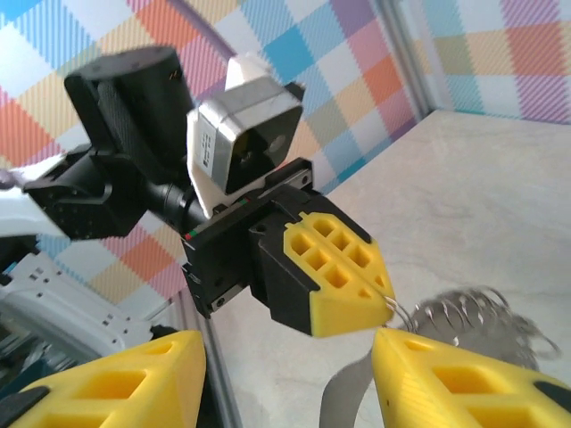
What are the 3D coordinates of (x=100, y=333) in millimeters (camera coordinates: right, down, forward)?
(-240, 156, 461)

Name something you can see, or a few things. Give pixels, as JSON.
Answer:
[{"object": "keyring", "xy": [472, 312]}]

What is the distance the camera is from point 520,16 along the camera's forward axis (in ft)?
1.826

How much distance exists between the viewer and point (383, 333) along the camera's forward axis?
0.084 meters

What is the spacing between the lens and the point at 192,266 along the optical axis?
0.580 feet

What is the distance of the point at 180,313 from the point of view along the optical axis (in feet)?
2.571

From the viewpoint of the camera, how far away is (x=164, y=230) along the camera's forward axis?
0.787 m

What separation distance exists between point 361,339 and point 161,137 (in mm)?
402

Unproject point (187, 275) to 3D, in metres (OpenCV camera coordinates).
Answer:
(-0.049, 0.032, 0.184)

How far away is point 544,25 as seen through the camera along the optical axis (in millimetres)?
535

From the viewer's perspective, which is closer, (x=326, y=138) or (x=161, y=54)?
(x=161, y=54)

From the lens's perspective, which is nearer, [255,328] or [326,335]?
[326,335]

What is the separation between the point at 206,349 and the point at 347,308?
55.4cm

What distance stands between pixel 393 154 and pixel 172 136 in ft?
2.211

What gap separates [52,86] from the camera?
62.4 cm

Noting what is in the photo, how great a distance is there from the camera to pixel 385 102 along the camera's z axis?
867mm

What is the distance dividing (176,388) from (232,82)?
14.4 cm

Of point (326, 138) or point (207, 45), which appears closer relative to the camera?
point (207, 45)
